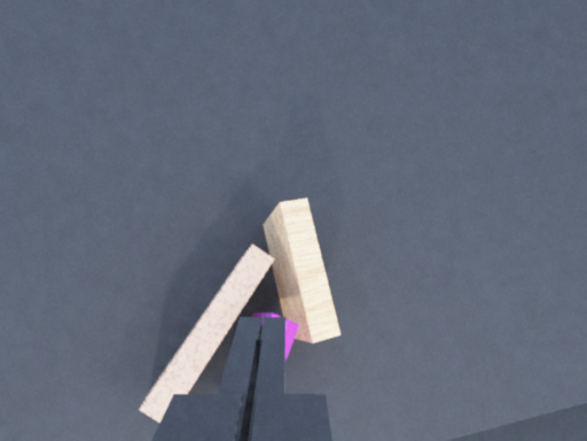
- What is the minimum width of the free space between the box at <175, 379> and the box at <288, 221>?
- ~1.1cm
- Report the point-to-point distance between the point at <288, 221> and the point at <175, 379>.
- ~15.1cm
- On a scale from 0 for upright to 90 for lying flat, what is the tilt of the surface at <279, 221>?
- ~1°
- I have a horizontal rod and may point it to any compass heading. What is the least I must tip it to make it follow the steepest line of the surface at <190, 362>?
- ~0°
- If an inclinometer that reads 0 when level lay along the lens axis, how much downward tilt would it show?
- ~69°
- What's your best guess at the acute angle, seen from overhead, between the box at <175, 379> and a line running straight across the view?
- ~58°
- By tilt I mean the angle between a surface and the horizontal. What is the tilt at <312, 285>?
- ~0°
